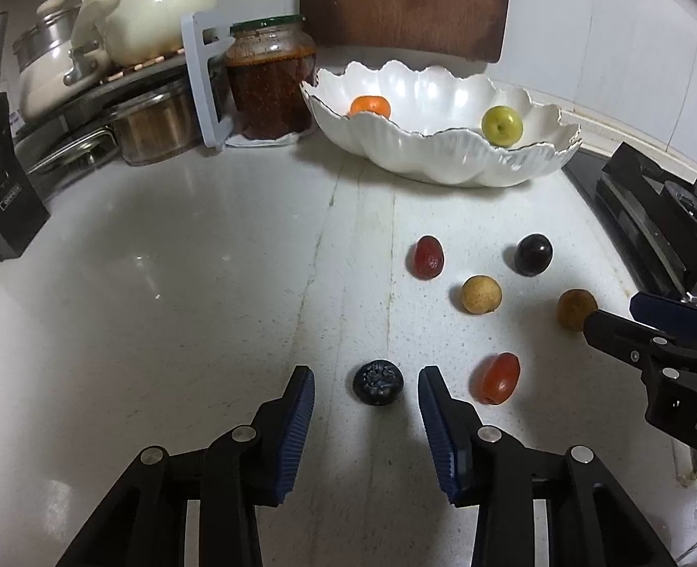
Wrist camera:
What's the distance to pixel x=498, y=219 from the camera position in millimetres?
233 millimeters

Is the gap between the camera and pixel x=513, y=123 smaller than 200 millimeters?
No

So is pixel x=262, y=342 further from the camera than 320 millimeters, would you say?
No

